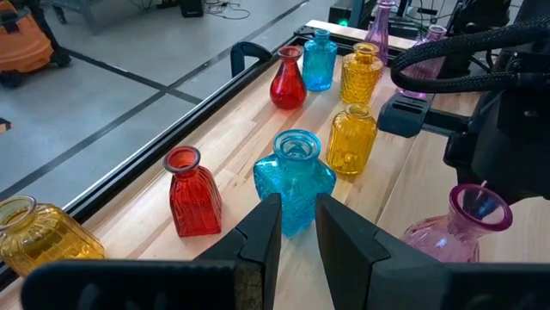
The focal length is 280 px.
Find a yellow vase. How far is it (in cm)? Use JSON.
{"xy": [354, 129], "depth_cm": 36.0}
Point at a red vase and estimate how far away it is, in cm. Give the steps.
Position in the image: (195, 198)
Edge pixels: (169, 194), (216, 186)
Apparent size = √((216 − 169)² + (194 − 186)²) = 48 px
Actual size ≈ 5.2 cm
Distance = focal length × actual size / apparent size = 280 × 5.2 / 48 = 30.3 cm
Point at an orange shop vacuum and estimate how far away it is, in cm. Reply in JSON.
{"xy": [31, 50], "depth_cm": 214.4}
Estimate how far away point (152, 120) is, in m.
1.87
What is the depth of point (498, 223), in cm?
15.2
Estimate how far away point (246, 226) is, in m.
0.07
